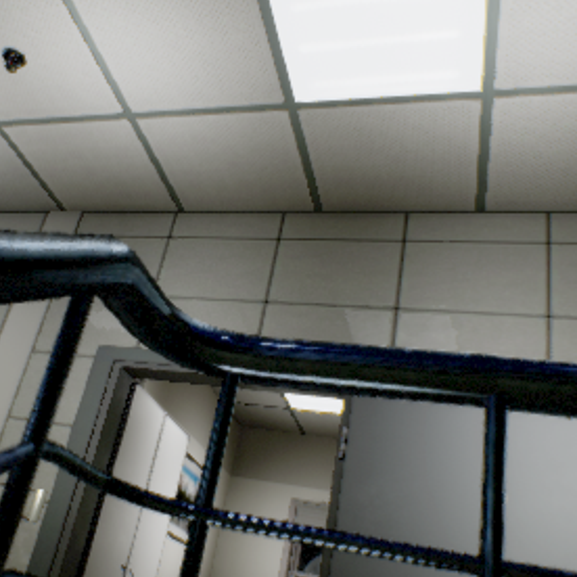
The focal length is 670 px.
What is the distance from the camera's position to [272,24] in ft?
10.8

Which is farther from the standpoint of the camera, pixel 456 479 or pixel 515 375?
pixel 456 479

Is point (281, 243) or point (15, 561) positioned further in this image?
point (281, 243)

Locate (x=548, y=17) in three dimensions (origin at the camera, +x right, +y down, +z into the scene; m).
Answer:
(1.10, -1.17, 3.10)

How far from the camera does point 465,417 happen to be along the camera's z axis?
3447 millimetres

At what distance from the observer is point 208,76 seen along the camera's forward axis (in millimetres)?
3635

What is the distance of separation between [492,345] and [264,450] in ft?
18.6

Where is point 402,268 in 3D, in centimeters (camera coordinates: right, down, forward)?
(67, -12, 426)

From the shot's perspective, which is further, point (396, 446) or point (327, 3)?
point (396, 446)

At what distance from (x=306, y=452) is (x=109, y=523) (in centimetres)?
478

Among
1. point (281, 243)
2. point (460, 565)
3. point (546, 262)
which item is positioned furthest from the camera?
point (281, 243)

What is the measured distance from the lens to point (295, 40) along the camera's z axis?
11.0 ft

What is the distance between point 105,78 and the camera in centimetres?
375

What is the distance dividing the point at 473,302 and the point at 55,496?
2740mm

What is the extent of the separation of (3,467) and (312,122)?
11.5 feet

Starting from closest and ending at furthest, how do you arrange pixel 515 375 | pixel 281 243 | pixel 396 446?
pixel 515 375 < pixel 396 446 < pixel 281 243

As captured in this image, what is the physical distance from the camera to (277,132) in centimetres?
395

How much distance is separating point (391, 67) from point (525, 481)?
2061 mm

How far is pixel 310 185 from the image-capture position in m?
4.36

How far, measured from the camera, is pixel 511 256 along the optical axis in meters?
4.17

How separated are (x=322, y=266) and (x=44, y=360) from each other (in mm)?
1994

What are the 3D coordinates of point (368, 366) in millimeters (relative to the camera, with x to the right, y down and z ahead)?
(90, 94, 814)

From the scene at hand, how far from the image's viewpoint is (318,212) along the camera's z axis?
4.60 m
